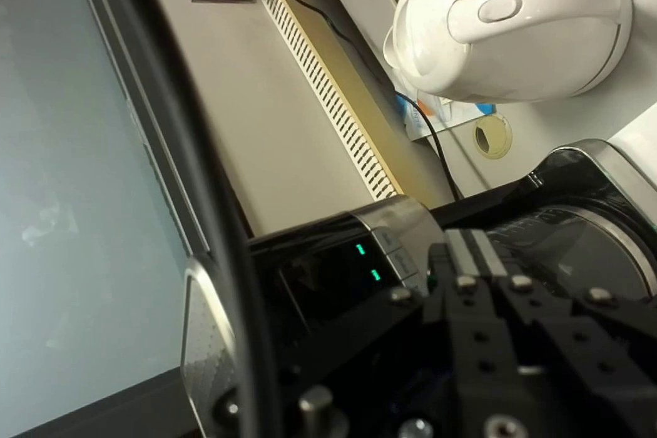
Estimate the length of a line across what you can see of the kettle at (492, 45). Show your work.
True size ≈ 26.0 cm
Endpoints: (384, 45), (626, 45)
Apparent size = 626 − 384 = 242 px
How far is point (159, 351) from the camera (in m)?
0.598
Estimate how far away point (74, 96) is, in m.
0.706
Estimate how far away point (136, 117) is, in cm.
63.5
